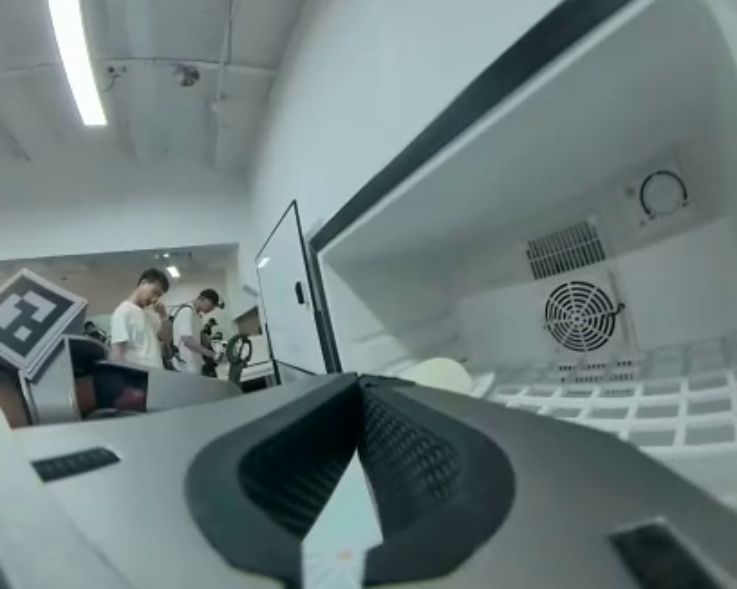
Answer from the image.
1. Give an estimate of the distance between the spot at x=201, y=233 and the spot at x=542, y=123. I need it in mm. A rough figure will do. Digits only.
3336
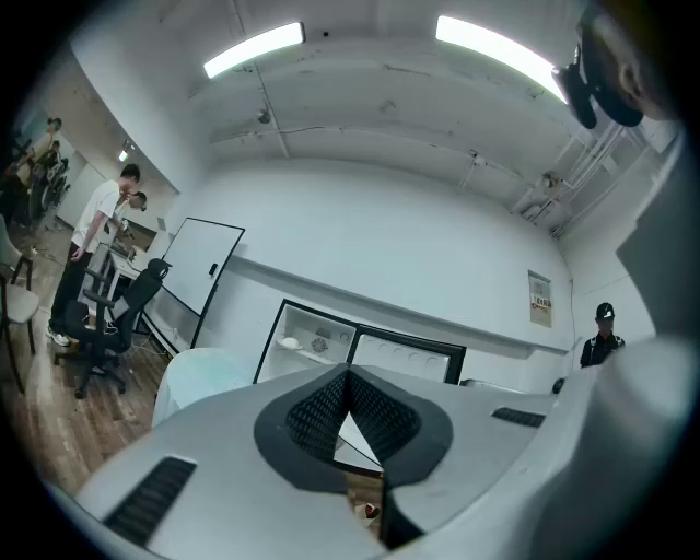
2. Give an estimate of the distance between the spot at x=254, y=322 and the spot at x=290, y=218. I need it in mm. A rough figure will do. Digits only.
1096
